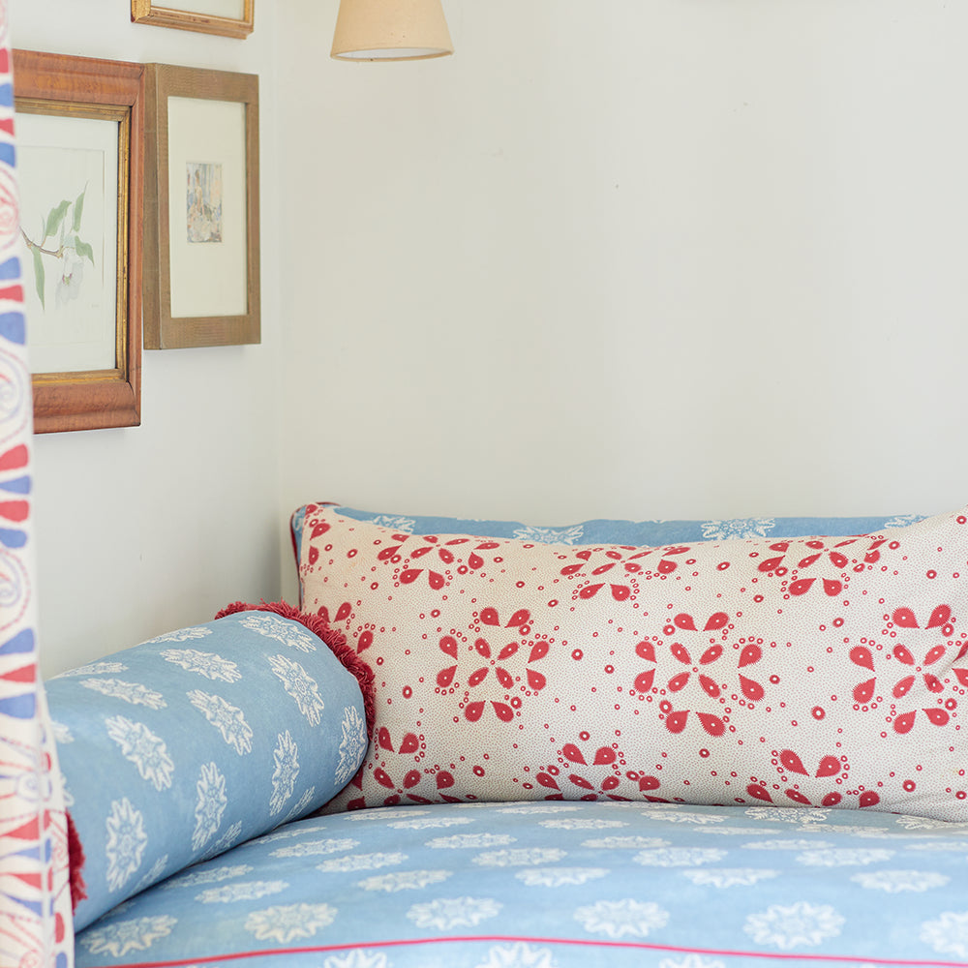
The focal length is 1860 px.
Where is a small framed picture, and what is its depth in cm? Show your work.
Pixel: (80, 236)
Opposite edges: (72, 56), (86, 428)
Apparent span = sqrt((86 - 72)^2 + (428 - 56)^2) = 372 px
Actual span ≈ 44.2 cm
Depth = focal length * actual span / apparent span = 1860 * 44.2 / 372 = 221.0 cm
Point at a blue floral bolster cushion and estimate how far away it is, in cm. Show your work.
Pixel: (200, 743)
Opposite edges: (73, 825), (346, 650)
Apparent span = sqrt((346 - 73)^2 + (825 - 650)^2) = 324 px
Actual span ≈ 34.1 cm
Depth = focal length * actual span / apparent span = 1860 * 34.1 / 324 = 195.8 cm
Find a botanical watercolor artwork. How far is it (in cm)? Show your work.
Pixel: (69, 242)
Opposite edges: (65, 118), (73, 370)
Apparent span = sqrt((73 - 65)^2 + (370 - 118)^2) = 252 px
Actual span ≈ 29.7 cm
Depth = focal length * actual span / apparent span = 1860 * 29.7 / 252 = 219.2 cm
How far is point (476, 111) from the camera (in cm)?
260.5
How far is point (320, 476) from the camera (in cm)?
273.1
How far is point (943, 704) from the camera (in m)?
2.05
